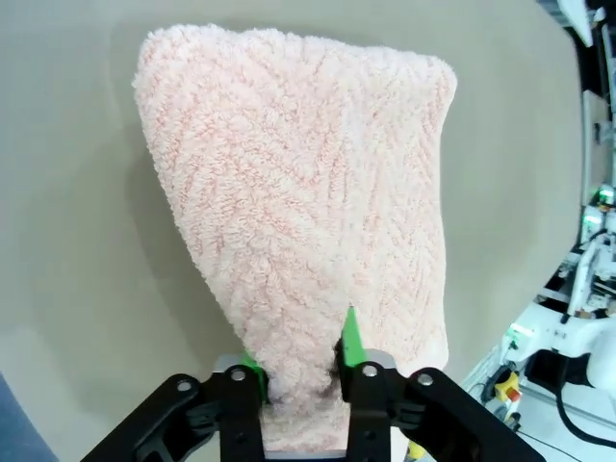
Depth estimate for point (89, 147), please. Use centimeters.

14.2 centimeters

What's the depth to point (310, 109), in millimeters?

124 millimeters

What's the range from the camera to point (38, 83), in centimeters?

11.8 centimeters

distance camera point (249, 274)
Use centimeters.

11.3 centimeters

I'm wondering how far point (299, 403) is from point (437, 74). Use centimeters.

17.3 centimeters

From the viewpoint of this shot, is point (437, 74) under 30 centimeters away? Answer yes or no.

yes

